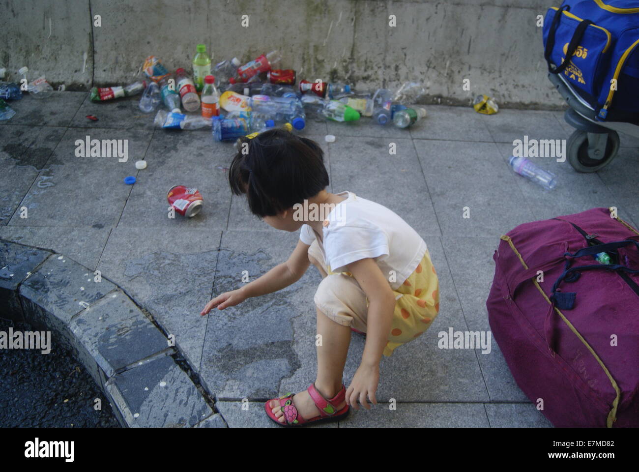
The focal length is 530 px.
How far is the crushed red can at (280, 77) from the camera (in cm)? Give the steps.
Opposite edges: (267, 76), (296, 76)
Physical size ≈ 25.1 cm
Apparent size = 296 - 267 = 29 px
Depth = focal length * physical size / apparent size = 530 * 25.1 / 29 = 458.7 cm
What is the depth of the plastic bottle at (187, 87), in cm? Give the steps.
Opposite edges: (180, 68), (194, 112)
Physical size ≈ 38.6 cm
Apparent size = sqrt((194 - 180)^2 + (112 - 68)^2) = 46 px
Depth = focal length * physical size / apparent size = 530 * 38.6 / 46 = 444.7 cm
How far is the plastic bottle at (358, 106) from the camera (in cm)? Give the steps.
Opposite edges: (338, 100), (373, 102)
Physical size ≈ 29.1 cm
Apparent size = sqrt((373 - 338)^2 + (102 - 100)^2) = 35 px
Depth = focal length * physical size / apparent size = 530 * 29.1 / 35 = 440.7 cm
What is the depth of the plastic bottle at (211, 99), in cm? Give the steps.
Opposite edges: (210, 74), (210, 117)
Physical size ≈ 34.7 cm
Apparent size = 117 - 74 = 43 px
Depth = focal length * physical size / apparent size = 530 * 34.7 / 43 = 427.7 cm
